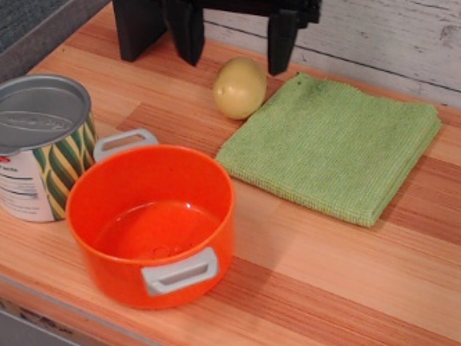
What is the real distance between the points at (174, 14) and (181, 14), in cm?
0.4
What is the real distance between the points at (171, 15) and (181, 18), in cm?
0.6
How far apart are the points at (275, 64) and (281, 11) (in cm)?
4.0
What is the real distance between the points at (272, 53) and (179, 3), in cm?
6.1
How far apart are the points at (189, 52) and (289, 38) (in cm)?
6.5
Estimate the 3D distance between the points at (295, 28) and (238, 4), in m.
0.036
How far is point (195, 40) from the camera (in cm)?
51.4
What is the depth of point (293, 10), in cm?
46.9
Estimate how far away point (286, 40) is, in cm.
48.4
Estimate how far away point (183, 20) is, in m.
0.485
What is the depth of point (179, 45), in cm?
50.2
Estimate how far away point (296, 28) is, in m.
0.479
